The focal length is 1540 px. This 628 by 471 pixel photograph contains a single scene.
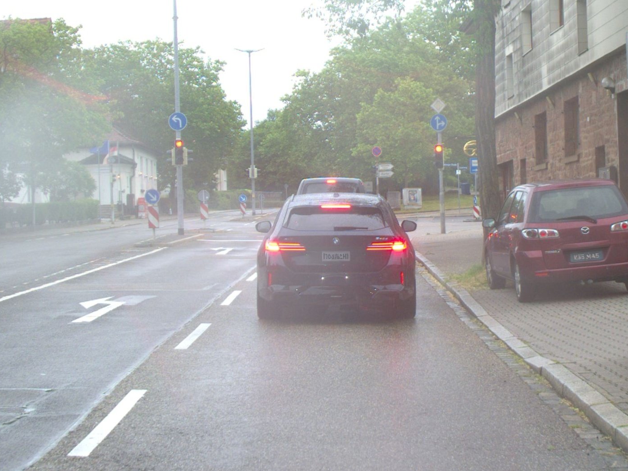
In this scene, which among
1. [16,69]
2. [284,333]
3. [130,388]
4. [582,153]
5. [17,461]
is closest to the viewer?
[17,461]

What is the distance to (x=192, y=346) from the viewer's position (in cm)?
1510

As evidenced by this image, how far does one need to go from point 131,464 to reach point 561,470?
239 cm

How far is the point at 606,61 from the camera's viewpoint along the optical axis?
2870 cm

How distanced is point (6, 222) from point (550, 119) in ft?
152

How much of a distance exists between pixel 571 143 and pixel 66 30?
4865 centimetres

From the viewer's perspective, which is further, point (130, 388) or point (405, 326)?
point (405, 326)

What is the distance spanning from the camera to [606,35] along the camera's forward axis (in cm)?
2839

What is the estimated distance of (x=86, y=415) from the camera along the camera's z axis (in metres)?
10.4

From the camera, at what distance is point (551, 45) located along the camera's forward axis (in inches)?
1366

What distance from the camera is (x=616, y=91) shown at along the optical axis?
29012mm

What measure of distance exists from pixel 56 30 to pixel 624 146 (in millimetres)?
52692

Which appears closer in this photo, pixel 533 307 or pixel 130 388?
pixel 130 388

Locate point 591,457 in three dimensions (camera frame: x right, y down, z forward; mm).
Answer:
(1607, 1274, 8869)

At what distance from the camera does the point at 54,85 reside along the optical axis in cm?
7745

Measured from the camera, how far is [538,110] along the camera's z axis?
1508 inches

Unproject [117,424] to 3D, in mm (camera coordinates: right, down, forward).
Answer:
(-1294, 1234, 10156)

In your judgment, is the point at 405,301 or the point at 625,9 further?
the point at 625,9

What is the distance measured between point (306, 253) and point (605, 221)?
4.05 meters

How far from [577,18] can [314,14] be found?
734 cm

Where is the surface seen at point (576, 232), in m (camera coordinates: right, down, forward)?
(3.26, -0.04, 19.01)

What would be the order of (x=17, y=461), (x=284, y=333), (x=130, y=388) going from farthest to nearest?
(x=284, y=333), (x=130, y=388), (x=17, y=461)

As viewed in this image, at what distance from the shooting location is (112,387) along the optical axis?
11975mm
